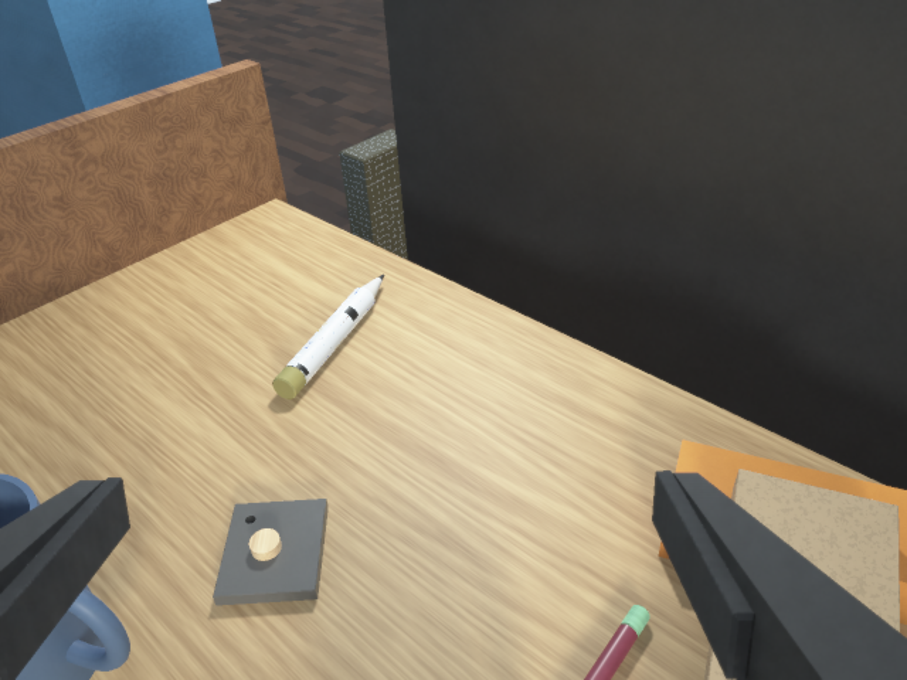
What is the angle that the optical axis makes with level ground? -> 38 deg
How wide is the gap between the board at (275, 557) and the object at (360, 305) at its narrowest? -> 3.6 inches
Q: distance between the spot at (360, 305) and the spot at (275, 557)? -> 8.7 inches
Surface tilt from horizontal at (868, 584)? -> 10 deg
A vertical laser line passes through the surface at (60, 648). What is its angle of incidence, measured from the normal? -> 89 deg
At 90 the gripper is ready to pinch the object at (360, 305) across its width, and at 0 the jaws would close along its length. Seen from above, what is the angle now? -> 67 deg
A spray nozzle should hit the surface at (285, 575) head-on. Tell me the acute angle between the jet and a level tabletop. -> 90 deg
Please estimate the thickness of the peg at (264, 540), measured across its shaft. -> 0.6 inches
